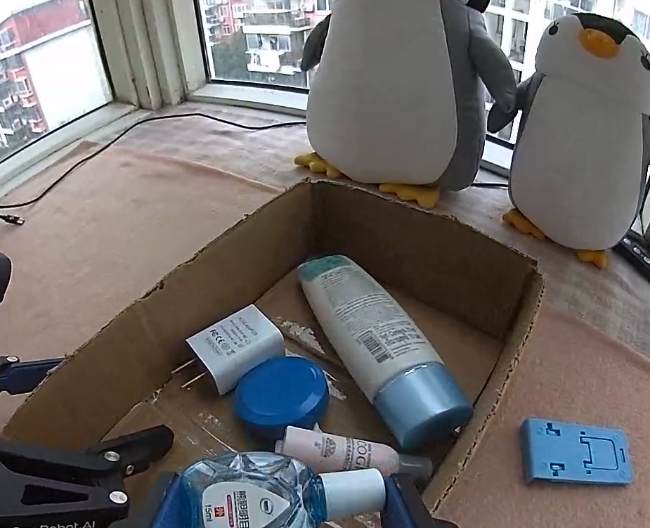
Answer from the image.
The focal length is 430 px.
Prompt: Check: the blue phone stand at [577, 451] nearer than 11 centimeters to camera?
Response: no

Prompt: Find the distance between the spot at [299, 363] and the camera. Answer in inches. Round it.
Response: around 9 inches

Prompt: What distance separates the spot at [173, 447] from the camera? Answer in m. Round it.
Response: around 0.20 meters

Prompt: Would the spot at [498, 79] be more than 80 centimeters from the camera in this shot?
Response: no

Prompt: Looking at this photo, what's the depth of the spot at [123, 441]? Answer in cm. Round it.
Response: around 17 centimeters

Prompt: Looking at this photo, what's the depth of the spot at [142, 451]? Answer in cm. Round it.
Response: around 17 centimeters

